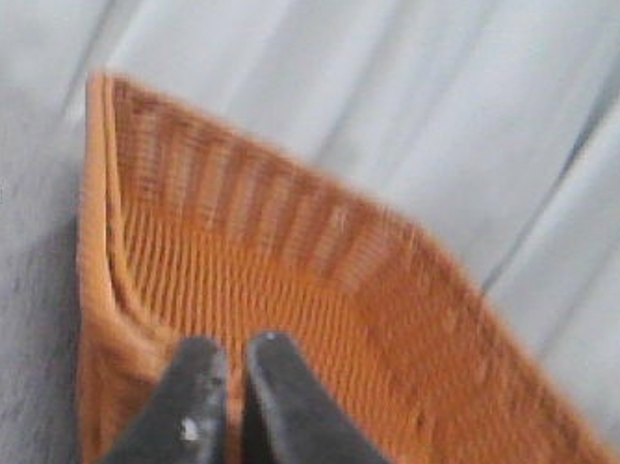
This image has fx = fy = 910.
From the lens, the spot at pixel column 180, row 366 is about 10.1 centimetres away.
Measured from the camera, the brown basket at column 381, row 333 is 53.1 centimetres away.
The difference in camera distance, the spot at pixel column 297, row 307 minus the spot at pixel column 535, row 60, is -11.6 centimetres.
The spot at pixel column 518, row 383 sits 44.5 centimetres from the camera.
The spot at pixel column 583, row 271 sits 75.0 centimetres from the camera.
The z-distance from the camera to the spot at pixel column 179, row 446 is 8.4 centimetres.
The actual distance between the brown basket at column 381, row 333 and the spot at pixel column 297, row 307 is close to 5.0 centimetres.
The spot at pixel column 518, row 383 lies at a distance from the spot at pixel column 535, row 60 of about 29.1 centimetres.
